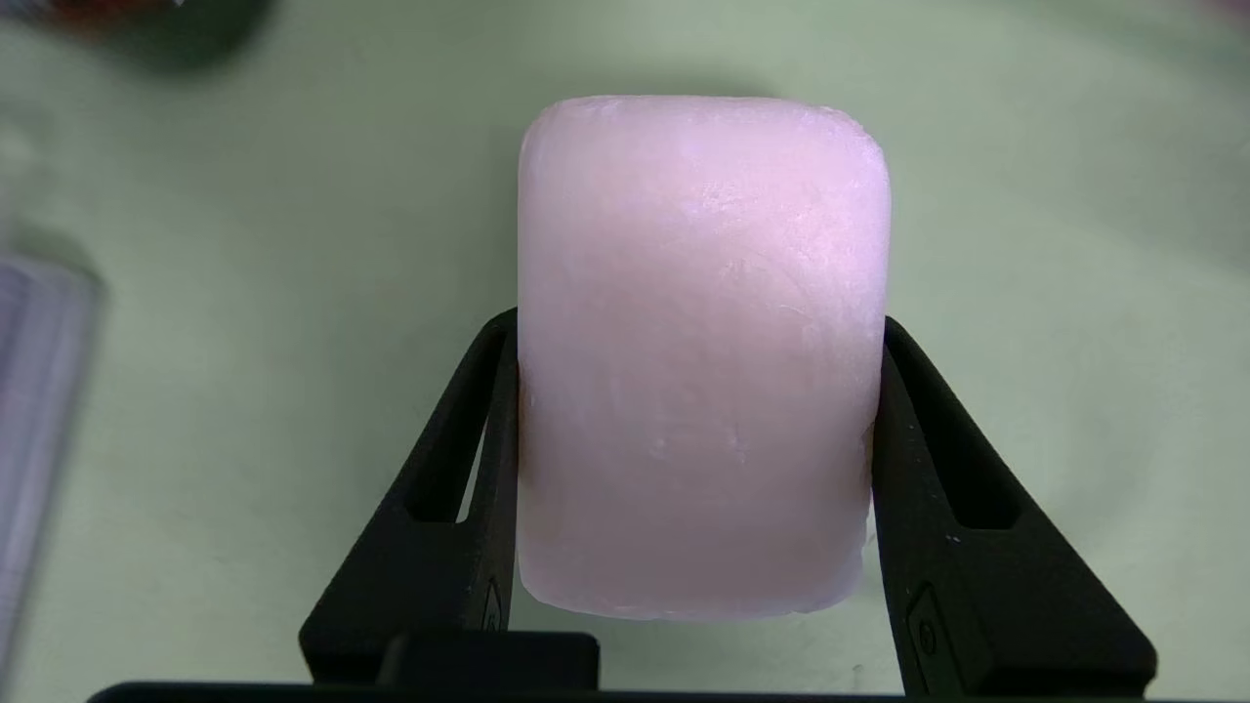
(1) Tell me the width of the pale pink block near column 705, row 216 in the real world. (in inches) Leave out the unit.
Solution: 2.5
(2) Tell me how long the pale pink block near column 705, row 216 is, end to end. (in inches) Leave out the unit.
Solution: 3.6
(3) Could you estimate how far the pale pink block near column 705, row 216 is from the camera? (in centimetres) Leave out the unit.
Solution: 10.6
